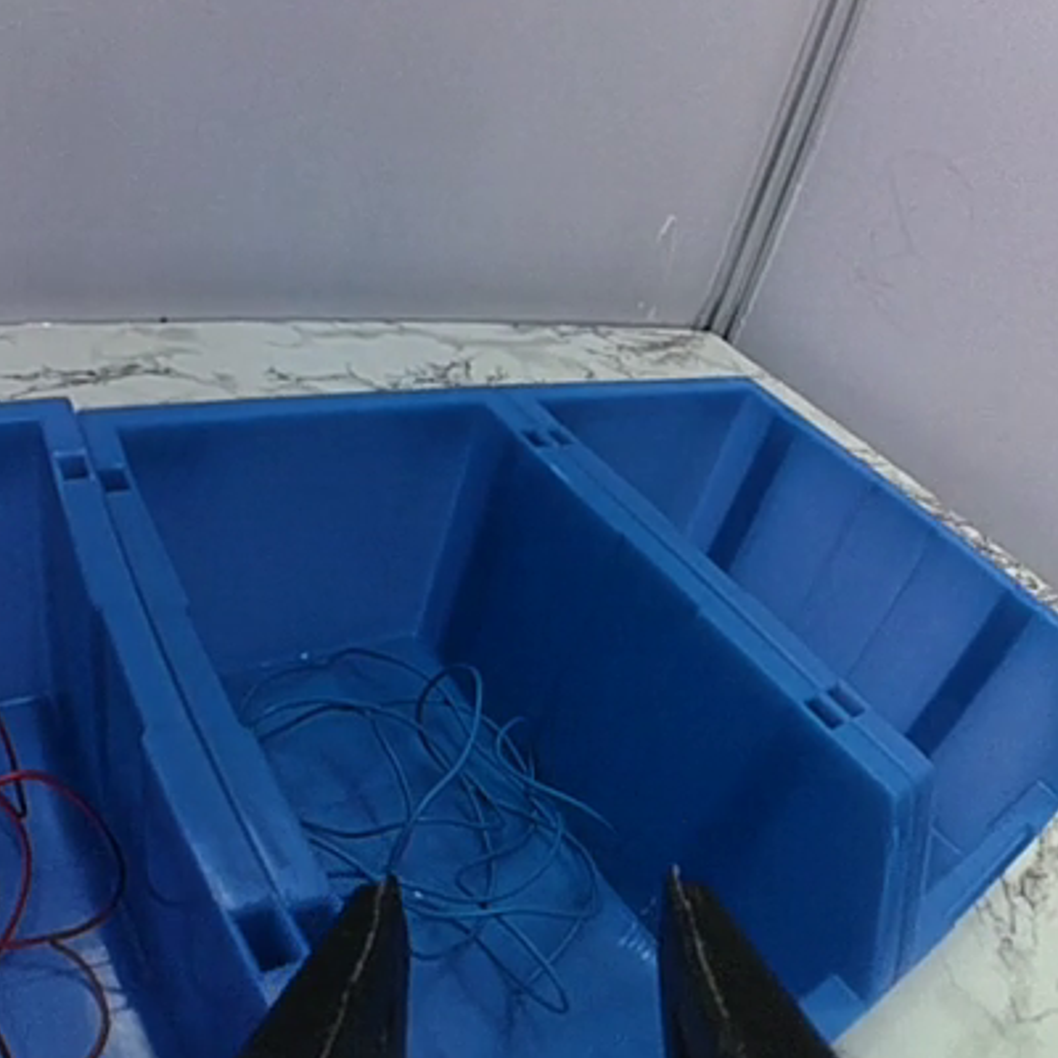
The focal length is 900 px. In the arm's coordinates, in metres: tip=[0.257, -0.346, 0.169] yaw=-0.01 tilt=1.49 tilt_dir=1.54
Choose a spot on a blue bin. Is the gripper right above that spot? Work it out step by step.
Blue bin: pixel (416, 527)
Where the gripper would land: below the image
Error right in the image ~ -0.012 m
Error up in the image ~ 0.221 m
Image right, in the arm's axes = (cos(yaw), sin(yaw)) = (cos(-0.01), sin(-0.01)) = (1.000, -0.010)
Image up, in the arm's axes = (-sin(yaw), cos(yaw)) = (0.010, 1.000)
Move = error right * image right + error up * image up = -0.012 * (1.000, -0.010) + 0.221 * (0.010, 1.000) = (-0.010, 0.221) m
Target = tip + move = (0.257, -0.346) + (-0.010, 0.221) = (0.247, -0.125) m
Distance to move = sqrt((-0.010)**2 + 0.221**2) = 0.221 m
Lined up (within 0.02 m)? 0.221 >= 0.02, so no
